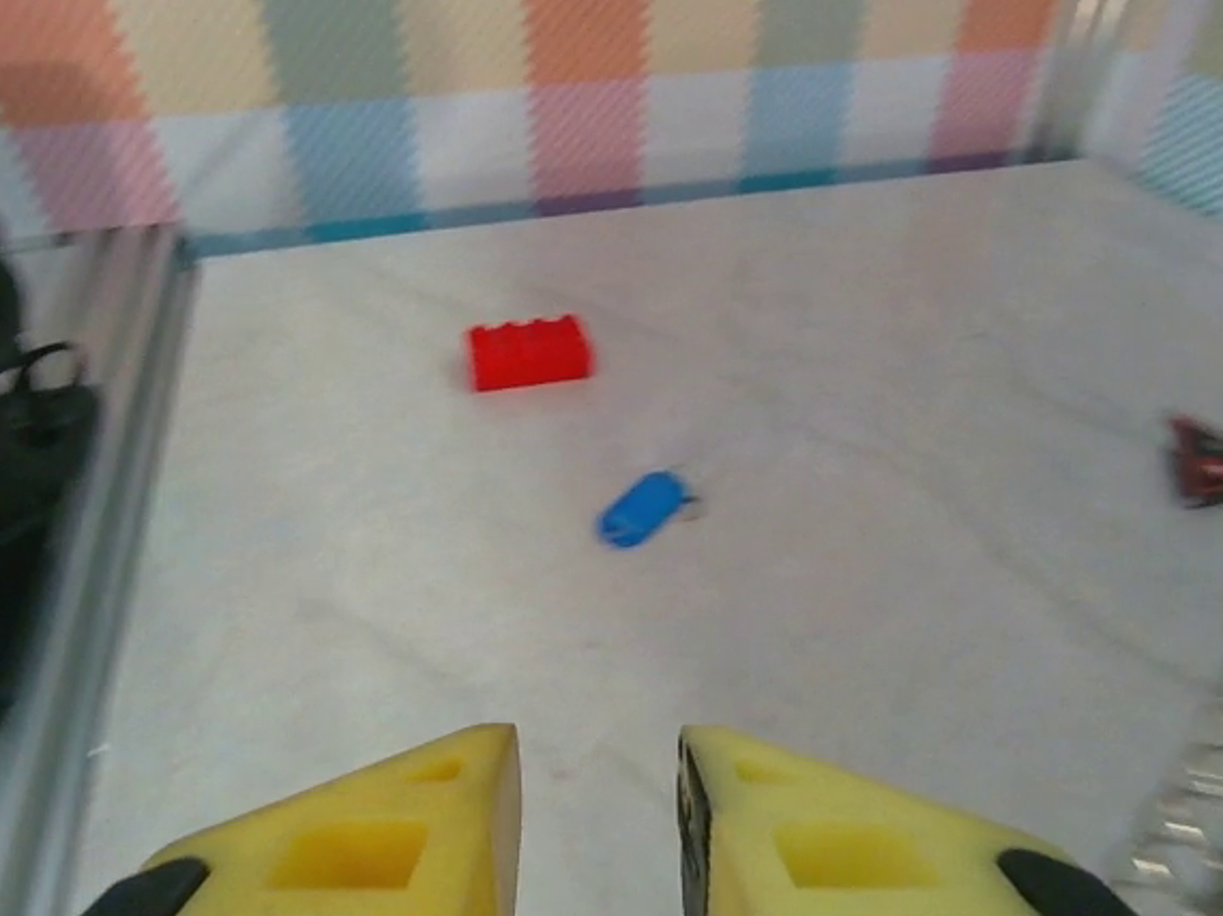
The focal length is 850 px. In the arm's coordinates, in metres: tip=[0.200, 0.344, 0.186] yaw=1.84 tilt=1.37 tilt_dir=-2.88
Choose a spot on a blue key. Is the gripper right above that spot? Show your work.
Blue key: at (644, 505)
Where the gripper would land: below the picture
Error right in the picture ≈ 0.025 m
Error up in the picture ≈ 0.223 m
Picture right, in the arm's axes = (cos(yaw), sin(yaw)) = (cos(1.84), sin(1.84)) = (-0.266, 0.964)
Picture up, in the arm's axes = (-sin(yaw), cos(yaw)) = (-0.964, -0.266)
Move = error right × picture right + error up × picture up = 0.025 × (-0.266, 0.964) + 0.223 × (-0.964, -0.266) = (-0.222, -0.035) m
Goal = tip + move = (0.200, 0.344) + (-0.222, -0.035) = (-0.022, 0.309) m
Distance to move = √((-0.222)² + (-0.035)²) = 0.225 m
Lined up (within 0.02 m)? 0.225 ≥ 0.02, so no
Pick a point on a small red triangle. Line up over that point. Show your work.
Small red triangle: at (1219, 460)
Where the gripper would land: below the picture
Error right in the picture ≈ 0.293 m
Error up in the picture ≈ 0.252 m
Picture right, in the arm's axes = (cos(yaw), sin(yaw)) = (cos(1.84), sin(1.84)) = (-0.266, 0.964)
Picture up, in the arm's axes = (-sin(yaw), cos(yaw)) = (-0.964, -0.266)
Move = error right × picture right + error up × picture up = 0.293 × (-0.266, 0.964) + 0.252 × (-0.964, -0.266) = (-0.321, 0.215) m
Goal = tip + move = (0.200, 0.344) + (-0.321, 0.215) = (-0.121, 0.559) m
Distance to move = √((-0.321)² + 0.215²) = 0.386 m
Lined up before the move (within 0.02 m)? 0.386 ≥ 0.02, so no
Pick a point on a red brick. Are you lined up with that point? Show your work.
Red brick: at (528, 352)
Where the gripper would land: below the picture
Error right in the picture ≈ -0.031 m
Error up in the picture ≈ 0.329 m
Picture right, in the arm's axes = (cos(yaw), sin(yaw)) = (cos(1.84), sin(1.84)) = (-0.266, 0.964)
Picture up, in the arm's axes = (-sin(yaw), cos(yaw)) = (-0.964, -0.266)
Move = error right × picture right + error up × picture up = -0.031 × (-0.266, 0.964) + 0.329 × (-0.964, -0.266) = (-0.309, -0.117) m
Goal = tip + move = (0.200, 0.344) + (-0.309, -0.117) = (-0.109, 0.227) m
Distance to move = √((-0.309)² + (-0.117)²) = 0.330 m
Lined up (within 0.02 m)? 0.330 ≥ 0.02, so no
